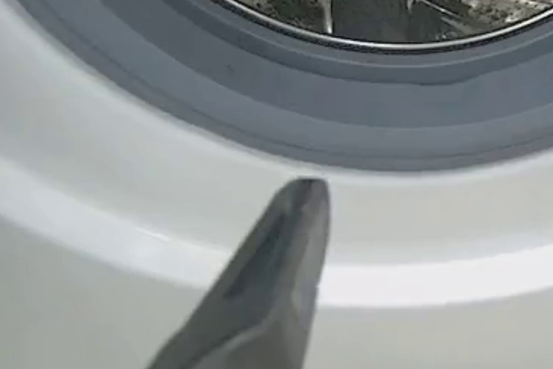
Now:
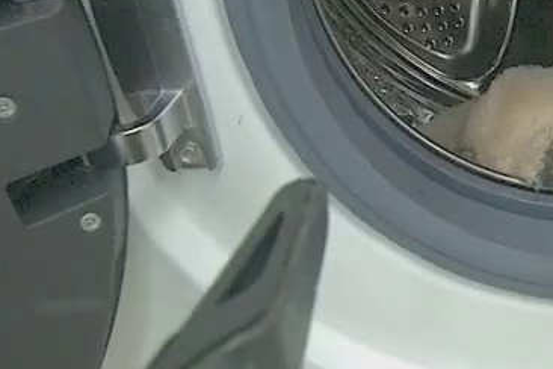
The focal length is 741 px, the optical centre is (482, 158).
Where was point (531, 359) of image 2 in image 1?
[381, 233]
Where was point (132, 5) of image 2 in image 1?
out of view
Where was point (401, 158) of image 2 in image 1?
[207, 28]
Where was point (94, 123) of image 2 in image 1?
out of view
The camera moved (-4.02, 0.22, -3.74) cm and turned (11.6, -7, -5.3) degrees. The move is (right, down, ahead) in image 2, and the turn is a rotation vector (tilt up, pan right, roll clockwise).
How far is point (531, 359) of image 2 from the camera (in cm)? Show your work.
Same point in image 1: (381, 233)
Lens distortion: small
Corrected for the turn = (381, 233) rotated by (-11.6, 7, 5.3) degrees = (456, 382)
Disparity in x = 456 - 531 = -75 px
Pixels from centre = 456 - 482 = -26 px
Depth = (focal length · move right - pixels from centre · move ahead) / disparity = (741 · (-4.02) - (-26) · (-3.74)) / (-75) = (-2978.82 - 97.24) / (-75) = -3076.06 / (-75) = 41.0 cm
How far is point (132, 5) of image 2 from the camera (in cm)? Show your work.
Same point in image 1: out of view, so can't triangulate
Estimated depth ≈ 31.0 cm
